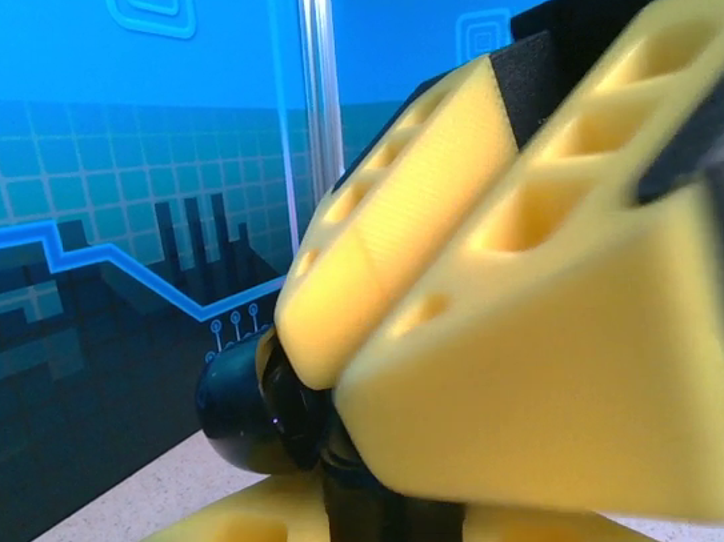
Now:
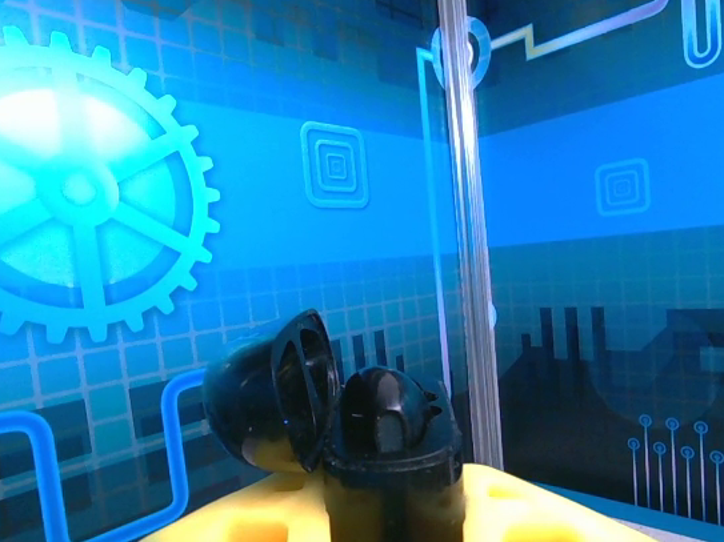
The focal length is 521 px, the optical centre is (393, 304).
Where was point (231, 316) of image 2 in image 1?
[11, 163]
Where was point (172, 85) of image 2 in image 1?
out of view
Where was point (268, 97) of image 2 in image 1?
out of view
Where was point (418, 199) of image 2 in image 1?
[258, 37]
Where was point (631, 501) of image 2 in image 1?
hidden
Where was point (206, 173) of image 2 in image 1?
out of view
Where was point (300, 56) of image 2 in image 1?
out of view
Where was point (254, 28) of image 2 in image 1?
out of view
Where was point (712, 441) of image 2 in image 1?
hidden
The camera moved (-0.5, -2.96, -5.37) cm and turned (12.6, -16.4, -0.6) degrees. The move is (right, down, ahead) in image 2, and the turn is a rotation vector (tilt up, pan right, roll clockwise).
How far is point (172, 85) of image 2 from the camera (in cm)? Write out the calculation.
Same point in image 1: out of view, so can't triangulate
Depth by eye: about 56.1 cm
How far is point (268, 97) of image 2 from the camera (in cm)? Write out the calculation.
Same point in image 1: out of view, so can't triangulate
Depth by eye: about 64.8 cm
